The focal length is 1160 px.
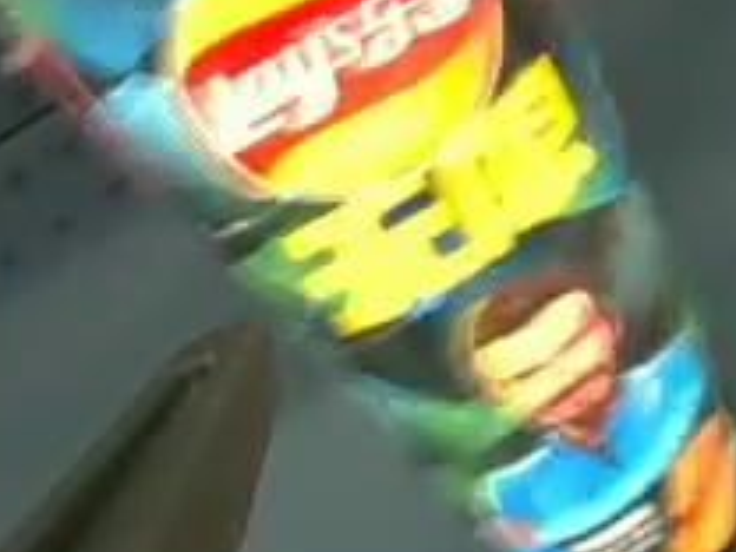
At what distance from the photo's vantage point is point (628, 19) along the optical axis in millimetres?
424

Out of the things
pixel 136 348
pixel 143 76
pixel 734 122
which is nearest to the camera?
pixel 143 76

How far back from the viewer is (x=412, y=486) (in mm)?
321

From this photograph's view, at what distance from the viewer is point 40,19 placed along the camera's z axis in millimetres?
166

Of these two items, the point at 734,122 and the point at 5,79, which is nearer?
the point at 734,122

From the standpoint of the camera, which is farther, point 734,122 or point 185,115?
point 734,122

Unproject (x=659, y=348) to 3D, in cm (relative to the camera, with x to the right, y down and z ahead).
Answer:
(5.4, 1.3, 21.0)

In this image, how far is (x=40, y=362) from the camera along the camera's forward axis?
1.515 feet

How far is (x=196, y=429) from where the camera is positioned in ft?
0.369

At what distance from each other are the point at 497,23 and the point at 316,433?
20.9cm

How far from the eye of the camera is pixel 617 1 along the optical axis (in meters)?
0.434

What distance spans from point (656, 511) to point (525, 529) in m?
0.027

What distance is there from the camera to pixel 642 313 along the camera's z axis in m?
0.205

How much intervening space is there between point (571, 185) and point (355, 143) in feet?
0.123

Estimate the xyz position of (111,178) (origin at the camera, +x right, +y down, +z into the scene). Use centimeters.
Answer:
(-9.5, -3.5, 49.1)

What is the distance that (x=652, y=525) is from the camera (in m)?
0.231

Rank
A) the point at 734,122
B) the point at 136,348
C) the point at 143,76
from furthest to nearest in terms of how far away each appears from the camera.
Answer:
the point at 136,348 > the point at 734,122 > the point at 143,76

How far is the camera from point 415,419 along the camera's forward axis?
0.708 feet

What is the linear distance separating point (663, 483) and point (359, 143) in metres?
0.100

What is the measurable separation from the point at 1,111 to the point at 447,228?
32.4cm

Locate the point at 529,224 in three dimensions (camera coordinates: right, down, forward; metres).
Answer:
(0.026, -0.008, 0.184)

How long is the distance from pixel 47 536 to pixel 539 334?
112 mm
